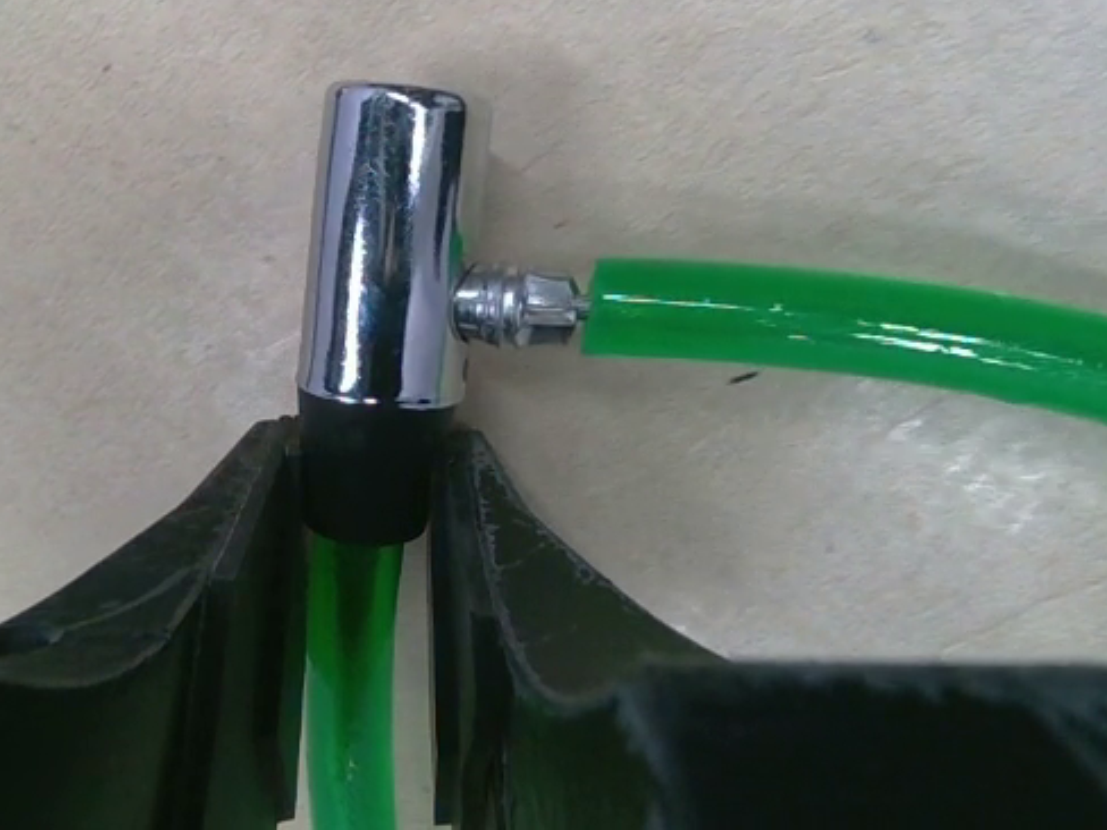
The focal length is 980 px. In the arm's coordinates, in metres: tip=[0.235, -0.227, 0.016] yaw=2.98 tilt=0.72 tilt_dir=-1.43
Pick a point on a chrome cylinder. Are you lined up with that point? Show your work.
Chrome cylinder: at (402, 137)
Spot straight below the gripper: (388, 439)
Gap right in the picture ≈ 0.011 m
Gap up in the picture ≈ 0.047 m
Picture right, in the arm's axes = (cos(yaw), sin(yaw)) = (cos(2.98), sin(2.98)) = (-0.987, 0.161)
Picture up, in the arm's axes = (-sin(yaw), cos(yaw)) = (-0.161, -0.987)
Move = gap right × picture right + gap up × picture up = 0.011 × (-0.987, 0.161) + 0.047 × (-0.161, -0.987) = (-0.018, -0.045) m
New position = tip + move = (0.235, -0.227) + (-0.018, -0.045) = (0.217, -0.272) m
Length of the move = √((-0.018)² + (-0.045)²) = 0.048 m
Lined up (within 0.02 m)? 0.048 ≥ 0.02, so no
